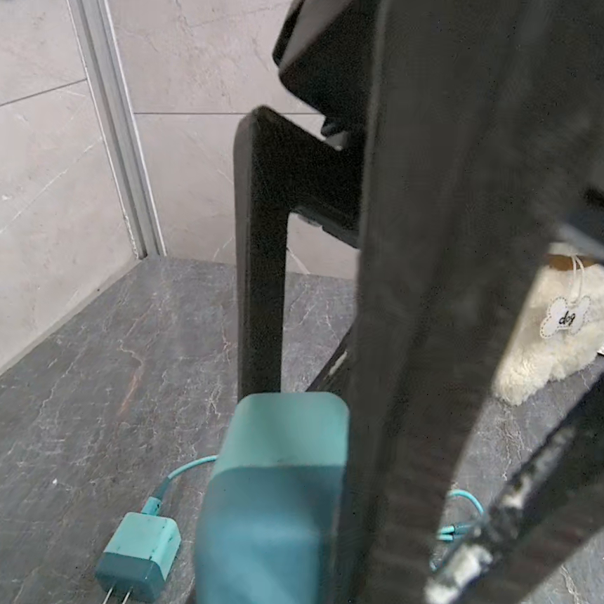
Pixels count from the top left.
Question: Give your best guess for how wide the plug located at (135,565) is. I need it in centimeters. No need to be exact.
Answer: 5 centimeters

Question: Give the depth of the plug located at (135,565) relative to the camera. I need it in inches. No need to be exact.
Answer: 12 inches

